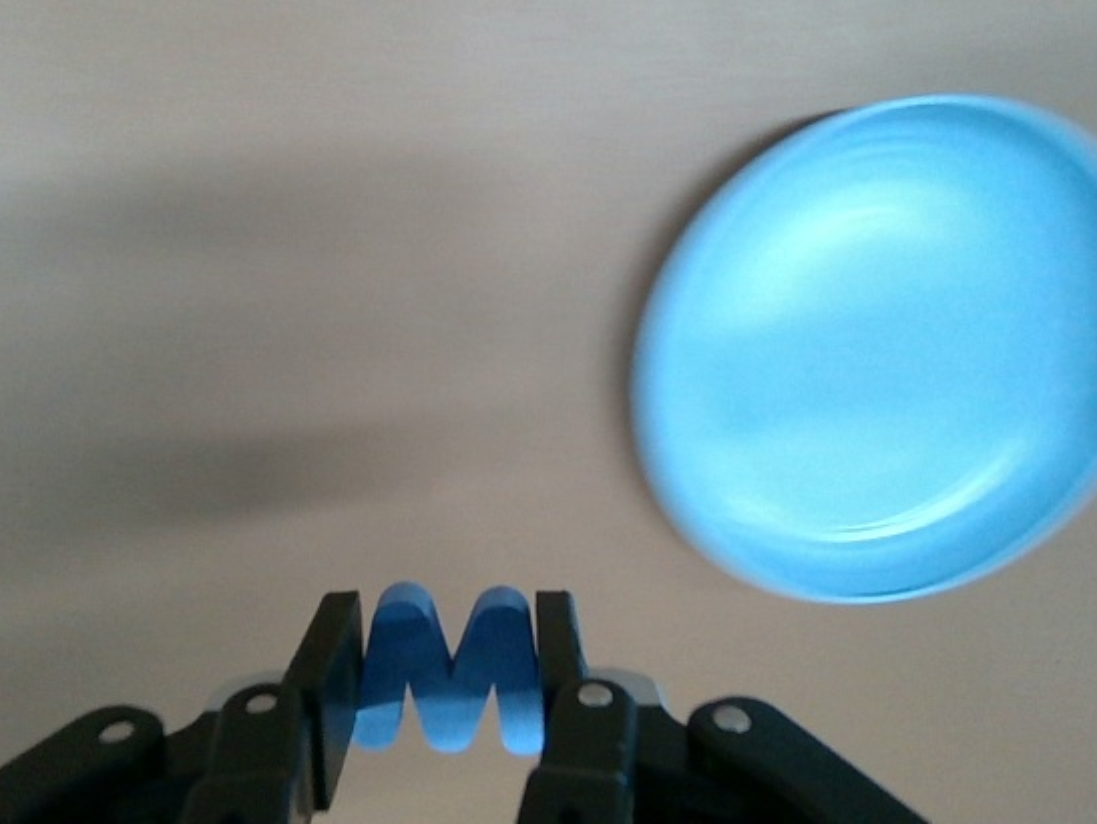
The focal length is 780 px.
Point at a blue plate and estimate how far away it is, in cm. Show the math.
Pixel: (885, 356)
Endpoints: (885, 103), (885, 599)
Apparent span = 599 - 103 = 496 px
Real span ≈ 19.8 cm
Distance from the camera = focal length · real span / apparent span = 780 · 19.8 / 496 = 31.1 cm
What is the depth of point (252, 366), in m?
0.29
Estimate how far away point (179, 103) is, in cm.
26.8
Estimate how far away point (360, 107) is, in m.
0.27
